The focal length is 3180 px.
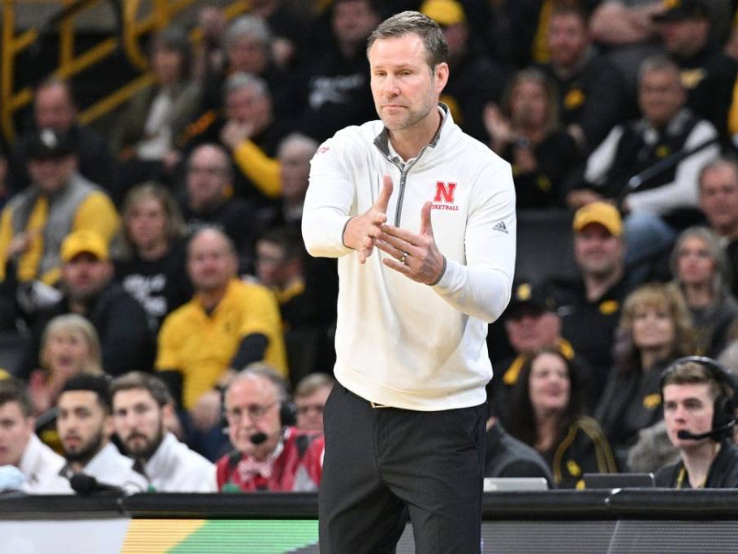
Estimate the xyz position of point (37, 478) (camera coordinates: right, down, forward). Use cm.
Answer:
(-151, 92, 1447)

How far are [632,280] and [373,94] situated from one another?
10790 mm

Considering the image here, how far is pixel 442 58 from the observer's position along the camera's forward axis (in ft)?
25.6

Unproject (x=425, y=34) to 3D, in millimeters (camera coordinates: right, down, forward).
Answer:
(135, -585, 7664)

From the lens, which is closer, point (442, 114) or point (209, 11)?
point (442, 114)

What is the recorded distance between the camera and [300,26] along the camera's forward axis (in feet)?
83.2

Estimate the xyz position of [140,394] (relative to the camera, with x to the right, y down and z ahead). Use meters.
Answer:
(-1.06, 0.55, 14.79)

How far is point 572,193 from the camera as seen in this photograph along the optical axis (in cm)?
1961

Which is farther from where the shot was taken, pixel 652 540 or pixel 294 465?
pixel 294 465

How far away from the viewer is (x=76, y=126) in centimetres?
2379

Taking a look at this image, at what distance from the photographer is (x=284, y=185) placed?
20.9 metres

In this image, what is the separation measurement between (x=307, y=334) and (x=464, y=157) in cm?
1106

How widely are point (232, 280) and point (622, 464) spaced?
4.53 m

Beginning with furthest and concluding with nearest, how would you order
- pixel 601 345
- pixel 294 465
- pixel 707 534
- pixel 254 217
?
pixel 254 217, pixel 601 345, pixel 294 465, pixel 707 534

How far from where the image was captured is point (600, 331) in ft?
57.4

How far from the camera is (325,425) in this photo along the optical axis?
8.09m

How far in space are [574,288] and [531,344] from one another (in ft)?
5.32

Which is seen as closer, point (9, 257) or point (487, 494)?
point (487, 494)

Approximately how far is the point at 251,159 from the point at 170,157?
4.19ft

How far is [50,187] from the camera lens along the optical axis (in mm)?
21866

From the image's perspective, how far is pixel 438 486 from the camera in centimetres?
771

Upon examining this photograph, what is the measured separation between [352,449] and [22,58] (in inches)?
793

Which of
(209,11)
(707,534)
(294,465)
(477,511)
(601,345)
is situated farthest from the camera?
(209,11)
